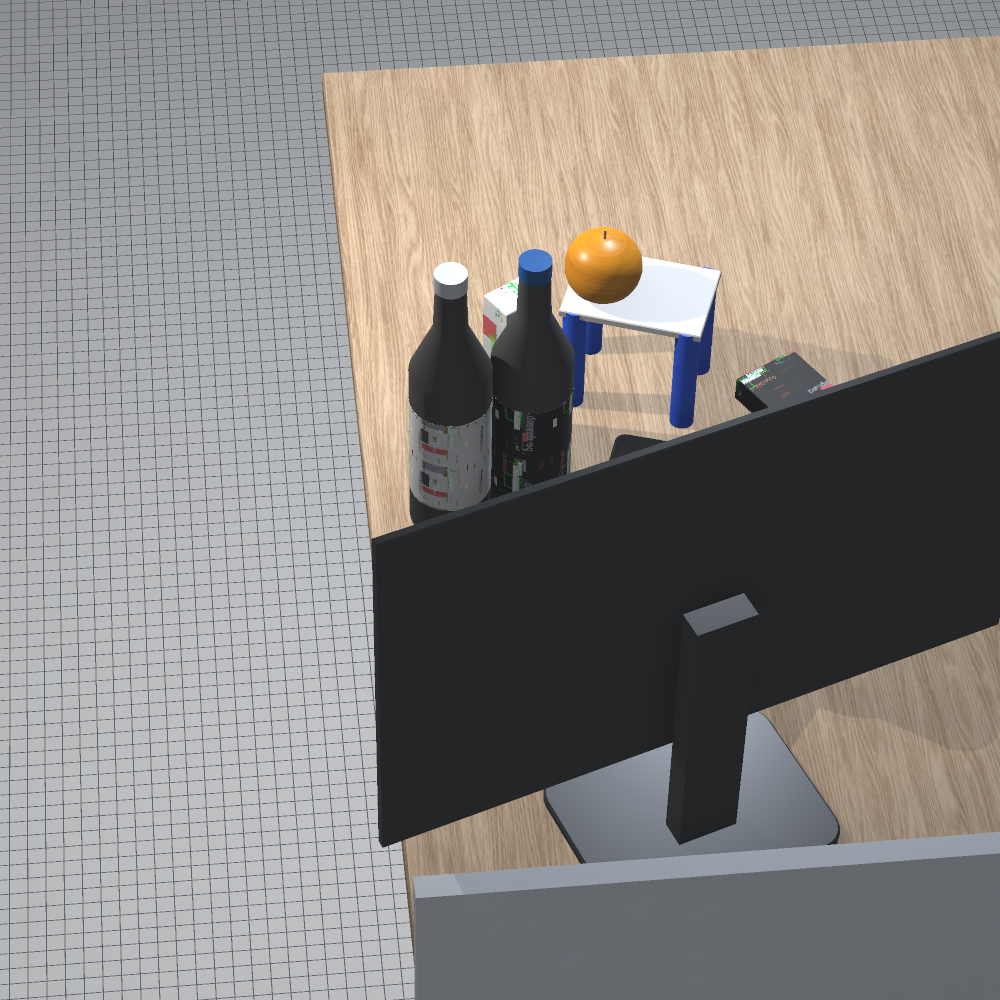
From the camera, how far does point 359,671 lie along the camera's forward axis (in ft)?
12.230

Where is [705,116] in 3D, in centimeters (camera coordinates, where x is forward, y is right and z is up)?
(339.7, 22.0, 41.0)

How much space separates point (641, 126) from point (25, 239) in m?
1.166

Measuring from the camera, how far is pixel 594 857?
269.7cm

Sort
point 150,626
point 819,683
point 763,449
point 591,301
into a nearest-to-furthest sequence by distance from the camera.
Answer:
point 763,449 < point 819,683 < point 591,301 < point 150,626

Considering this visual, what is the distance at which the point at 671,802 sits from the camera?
269.2 centimetres

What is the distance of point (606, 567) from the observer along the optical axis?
244.6 cm

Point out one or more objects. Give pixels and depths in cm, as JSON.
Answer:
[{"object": "monitor", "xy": [685, 614], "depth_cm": 252.8}]

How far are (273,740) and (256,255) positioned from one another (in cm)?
83.6

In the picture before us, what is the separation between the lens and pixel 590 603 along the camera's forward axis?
2468mm

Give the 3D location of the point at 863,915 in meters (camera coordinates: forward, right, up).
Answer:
(2.423, 0.277, -0.317)

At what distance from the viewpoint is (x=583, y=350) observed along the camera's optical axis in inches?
119.63

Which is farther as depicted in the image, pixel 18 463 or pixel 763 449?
pixel 18 463

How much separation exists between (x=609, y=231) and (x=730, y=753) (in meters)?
0.578

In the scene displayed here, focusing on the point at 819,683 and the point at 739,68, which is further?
the point at 739,68

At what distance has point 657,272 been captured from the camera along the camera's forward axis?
119.76 inches

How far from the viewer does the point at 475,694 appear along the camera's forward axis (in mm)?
2482

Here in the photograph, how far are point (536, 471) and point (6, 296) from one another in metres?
1.439
